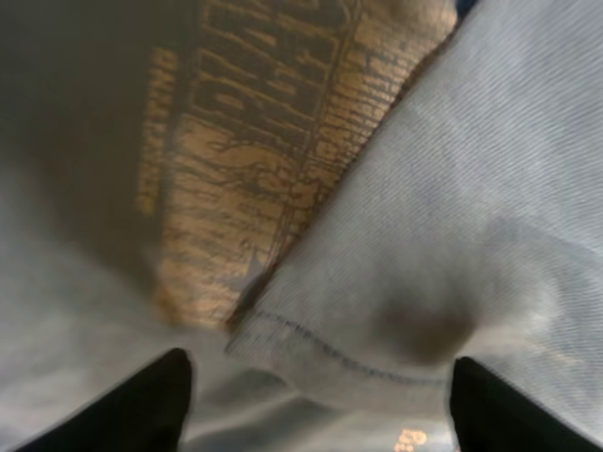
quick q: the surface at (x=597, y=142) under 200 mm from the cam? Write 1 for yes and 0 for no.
1
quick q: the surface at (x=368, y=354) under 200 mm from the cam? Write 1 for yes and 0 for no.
1
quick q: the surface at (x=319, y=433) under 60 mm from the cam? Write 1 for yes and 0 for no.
0
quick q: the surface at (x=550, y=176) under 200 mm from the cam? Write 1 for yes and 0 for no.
1
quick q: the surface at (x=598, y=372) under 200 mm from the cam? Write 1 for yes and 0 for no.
1
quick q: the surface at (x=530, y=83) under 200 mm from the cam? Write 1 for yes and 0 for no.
1
